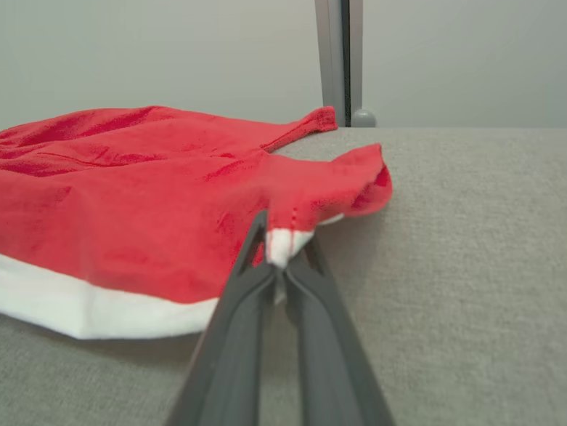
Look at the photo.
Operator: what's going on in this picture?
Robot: a dark gripper is pinching the edge of a red and white piece of cloth lying on a grey textured surface.
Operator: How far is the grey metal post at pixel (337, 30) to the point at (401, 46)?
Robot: 0.095 metres or so.
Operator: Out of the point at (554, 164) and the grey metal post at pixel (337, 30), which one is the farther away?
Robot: It's the grey metal post at pixel (337, 30).
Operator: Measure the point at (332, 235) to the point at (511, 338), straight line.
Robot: Approximately 0.090 metres.
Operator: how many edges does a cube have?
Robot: twelve
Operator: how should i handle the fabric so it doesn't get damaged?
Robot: grip it gently, don't yank
